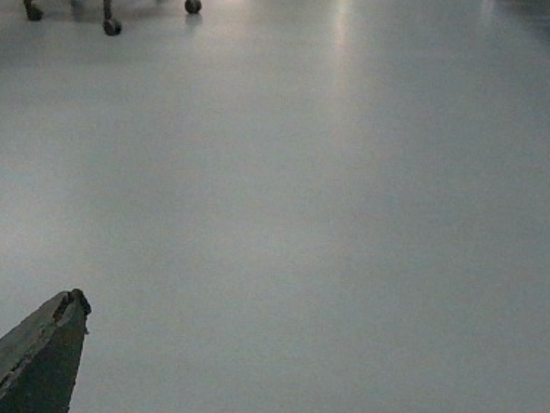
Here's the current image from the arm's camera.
pixel (51, 373) camera range: 9.0cm
pixel (24, 21) z distance from camera: 215.5cm
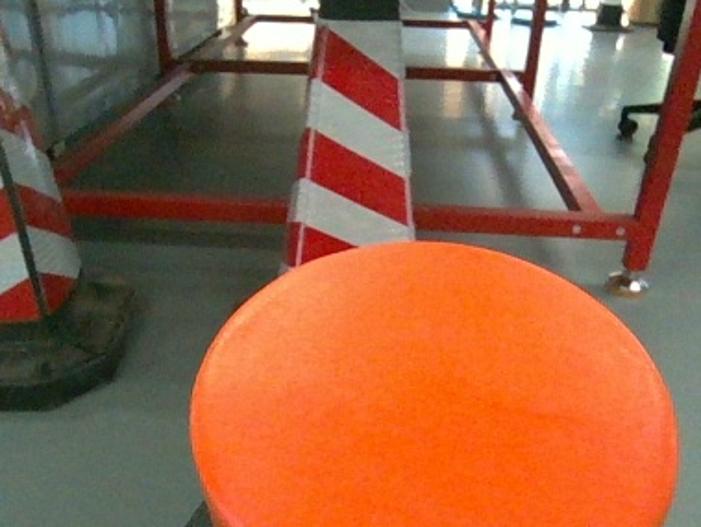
pixel (356, 43) camera range: 101.6cm
pixel (65, 355) z distance from camera: 109.6cm
